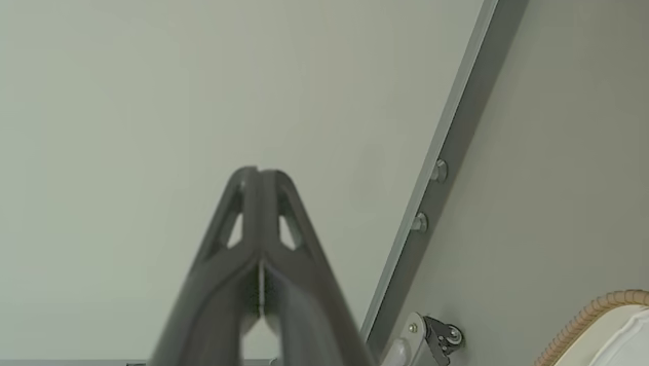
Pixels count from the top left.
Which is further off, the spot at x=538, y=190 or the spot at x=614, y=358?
the spot at x=538, y=190
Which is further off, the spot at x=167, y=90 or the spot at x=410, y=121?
the spot at x=410, y=121
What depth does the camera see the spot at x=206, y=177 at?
roughly 706 mm
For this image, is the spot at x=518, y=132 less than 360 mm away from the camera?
no
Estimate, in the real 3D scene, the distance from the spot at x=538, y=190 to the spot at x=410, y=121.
roughly 184 mm
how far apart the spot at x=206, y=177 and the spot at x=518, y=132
roughly 431 mm
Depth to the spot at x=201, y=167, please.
roughly 694 mm
